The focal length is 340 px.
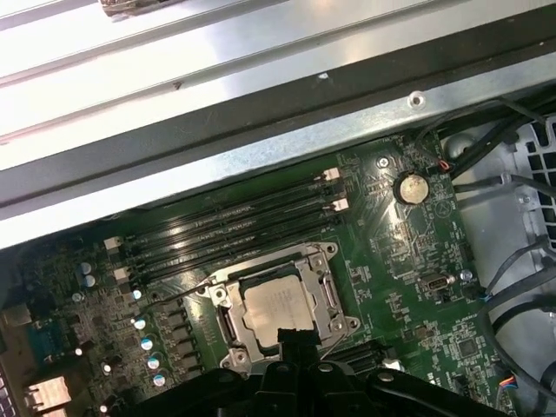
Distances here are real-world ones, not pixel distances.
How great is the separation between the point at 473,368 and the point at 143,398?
0.241m

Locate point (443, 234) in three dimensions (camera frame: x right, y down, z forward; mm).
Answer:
(119, 16, 246)

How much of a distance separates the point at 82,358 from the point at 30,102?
190mm

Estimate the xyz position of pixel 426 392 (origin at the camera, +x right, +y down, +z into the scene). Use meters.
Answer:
(0.044, 0.053, 0.100)

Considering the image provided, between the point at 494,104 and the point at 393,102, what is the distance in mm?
213

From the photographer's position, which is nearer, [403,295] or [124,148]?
[124,148]

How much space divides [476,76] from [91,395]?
0.289 m

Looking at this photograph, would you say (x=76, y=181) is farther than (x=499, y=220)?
No

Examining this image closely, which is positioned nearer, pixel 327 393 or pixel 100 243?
pixel 327 393

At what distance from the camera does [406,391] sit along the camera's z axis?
10.1 cm

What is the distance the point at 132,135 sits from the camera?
8.6cm

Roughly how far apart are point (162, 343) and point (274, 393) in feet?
0.563

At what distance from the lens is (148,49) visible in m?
0.258

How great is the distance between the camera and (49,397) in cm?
21.0

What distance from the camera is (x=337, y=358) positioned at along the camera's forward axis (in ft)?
0.793

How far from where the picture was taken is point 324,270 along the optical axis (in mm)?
237

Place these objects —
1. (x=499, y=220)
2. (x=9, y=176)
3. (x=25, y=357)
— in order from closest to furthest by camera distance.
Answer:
(x=9, y=176) → (x=25, y=357) → (x=499, y=220)

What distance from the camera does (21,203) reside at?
87 millimetres

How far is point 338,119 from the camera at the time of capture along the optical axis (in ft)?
0.292

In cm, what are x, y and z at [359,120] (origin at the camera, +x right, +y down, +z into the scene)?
(2.1, -2.4, 8.9)

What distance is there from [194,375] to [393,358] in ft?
0.462

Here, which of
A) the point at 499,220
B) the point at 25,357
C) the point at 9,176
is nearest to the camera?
the point at 9,176

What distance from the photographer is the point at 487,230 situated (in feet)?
0.858
